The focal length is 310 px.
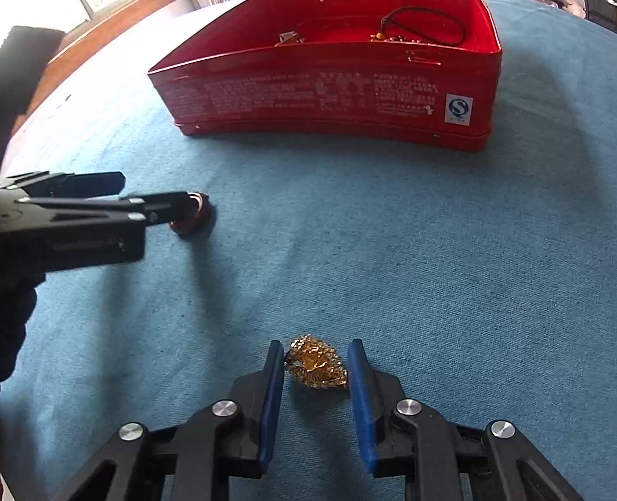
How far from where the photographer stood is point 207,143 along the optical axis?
0.231m

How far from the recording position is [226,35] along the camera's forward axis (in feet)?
0.880

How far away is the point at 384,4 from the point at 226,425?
1.322ft

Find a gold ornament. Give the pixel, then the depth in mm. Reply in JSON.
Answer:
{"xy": [318, 365], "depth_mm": 121}

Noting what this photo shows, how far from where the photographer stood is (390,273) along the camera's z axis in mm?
142

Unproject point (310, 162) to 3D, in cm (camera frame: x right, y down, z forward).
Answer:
(0.1, -5.5, 19.1)

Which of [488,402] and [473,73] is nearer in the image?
[488,402]

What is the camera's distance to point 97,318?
170 millimetres

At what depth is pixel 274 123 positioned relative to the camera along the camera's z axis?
209 mm

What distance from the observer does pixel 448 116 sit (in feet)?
0.513

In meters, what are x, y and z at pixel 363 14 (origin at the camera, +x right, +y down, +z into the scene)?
(0.063, -0.284, 0.292)

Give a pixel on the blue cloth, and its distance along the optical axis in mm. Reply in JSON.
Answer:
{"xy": [468, 278], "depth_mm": 131}

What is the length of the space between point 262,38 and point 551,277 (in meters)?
0.382

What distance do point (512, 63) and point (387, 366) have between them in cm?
30.4

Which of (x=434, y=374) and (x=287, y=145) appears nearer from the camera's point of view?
(x=434, y=374)

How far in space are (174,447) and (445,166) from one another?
0.184 m

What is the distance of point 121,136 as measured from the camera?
0.288 metres

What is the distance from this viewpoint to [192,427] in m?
0.066

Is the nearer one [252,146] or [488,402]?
[488,402]
